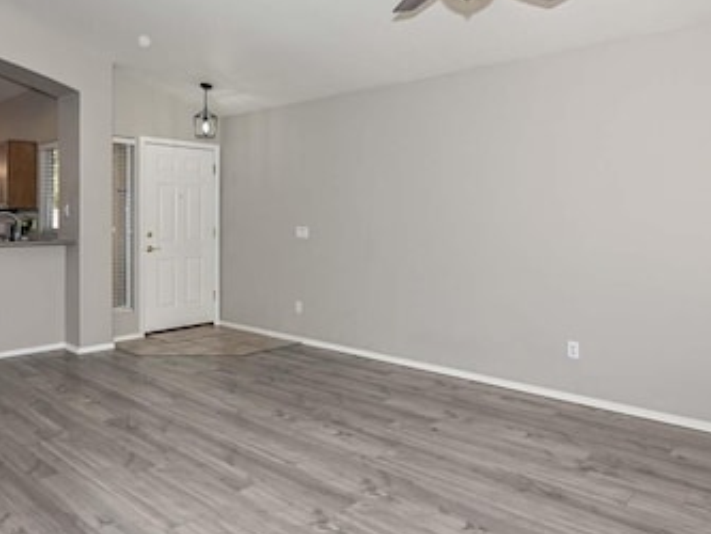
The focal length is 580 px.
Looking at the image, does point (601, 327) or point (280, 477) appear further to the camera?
point (601, 327)

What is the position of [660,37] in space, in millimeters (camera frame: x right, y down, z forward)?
(1982, -1529, 3943)

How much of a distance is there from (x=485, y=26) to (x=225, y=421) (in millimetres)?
3261

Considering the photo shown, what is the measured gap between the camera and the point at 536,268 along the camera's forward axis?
4597 mm

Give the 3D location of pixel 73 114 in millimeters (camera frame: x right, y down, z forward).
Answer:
(-2722, -1471, 5156)

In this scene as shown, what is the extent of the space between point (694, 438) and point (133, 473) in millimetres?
3328

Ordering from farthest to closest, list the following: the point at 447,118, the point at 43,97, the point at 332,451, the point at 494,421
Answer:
the point at 43,97, the point at 447,118, the point at 494,421, the point at 332,451

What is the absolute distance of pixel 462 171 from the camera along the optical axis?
491 cm

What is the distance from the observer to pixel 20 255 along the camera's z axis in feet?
17.0

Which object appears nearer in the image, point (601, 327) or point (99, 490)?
point (99, 490)

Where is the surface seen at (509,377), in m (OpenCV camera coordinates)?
(1.17, 0.84, 4.82)

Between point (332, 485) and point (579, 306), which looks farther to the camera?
point (579, 306)

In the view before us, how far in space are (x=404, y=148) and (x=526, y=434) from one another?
8.52 ft

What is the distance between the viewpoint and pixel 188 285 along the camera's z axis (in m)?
6.63

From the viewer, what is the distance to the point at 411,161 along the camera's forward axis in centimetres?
521

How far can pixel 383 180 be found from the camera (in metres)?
5.41

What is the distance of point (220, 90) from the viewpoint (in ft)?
19.5

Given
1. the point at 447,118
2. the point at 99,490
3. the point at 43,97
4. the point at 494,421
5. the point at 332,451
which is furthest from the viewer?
the point at 43,97

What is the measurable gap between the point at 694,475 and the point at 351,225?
3.30m

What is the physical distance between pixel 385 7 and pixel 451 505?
3.08 m

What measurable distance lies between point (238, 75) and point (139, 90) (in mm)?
1224

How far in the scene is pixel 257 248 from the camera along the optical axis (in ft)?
21.3

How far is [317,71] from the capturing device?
16.7ft
